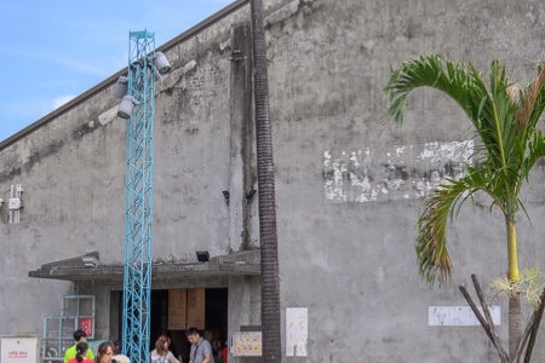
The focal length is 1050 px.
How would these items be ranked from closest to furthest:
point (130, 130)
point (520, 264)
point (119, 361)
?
point (119, 361) < point (520, 264) < point (130, 130)

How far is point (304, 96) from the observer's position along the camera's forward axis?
62.1ft

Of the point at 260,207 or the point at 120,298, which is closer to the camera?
the point at 260,207

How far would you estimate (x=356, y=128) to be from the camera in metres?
18.3

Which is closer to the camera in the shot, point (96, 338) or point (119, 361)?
point (119, 361)

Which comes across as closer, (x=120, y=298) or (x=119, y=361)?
(x=119, y=361)

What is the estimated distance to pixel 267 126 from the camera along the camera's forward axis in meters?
14.1

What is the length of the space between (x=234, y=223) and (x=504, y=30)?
5.98 metres

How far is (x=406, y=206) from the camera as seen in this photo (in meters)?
17.6

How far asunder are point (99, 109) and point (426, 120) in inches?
274

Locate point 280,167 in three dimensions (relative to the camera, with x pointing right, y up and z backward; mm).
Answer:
(148, 251, -18981)

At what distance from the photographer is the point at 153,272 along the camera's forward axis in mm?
19083

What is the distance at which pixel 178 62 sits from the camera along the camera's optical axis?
805 inches

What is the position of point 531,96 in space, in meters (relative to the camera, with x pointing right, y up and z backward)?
(2.96, 0.98, -11.81)

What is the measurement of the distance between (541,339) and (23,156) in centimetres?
1140

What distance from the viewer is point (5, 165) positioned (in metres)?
22.2

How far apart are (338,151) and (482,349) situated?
429 centimetres

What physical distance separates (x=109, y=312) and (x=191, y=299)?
159 cm

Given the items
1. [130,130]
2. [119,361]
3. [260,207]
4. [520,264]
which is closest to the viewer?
[119,361]

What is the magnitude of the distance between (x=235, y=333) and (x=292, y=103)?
4251 mm

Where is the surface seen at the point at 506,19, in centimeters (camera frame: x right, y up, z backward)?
(391, 271, -1727)

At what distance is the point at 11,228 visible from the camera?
2197 cm

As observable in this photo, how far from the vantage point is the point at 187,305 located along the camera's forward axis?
2044 cm
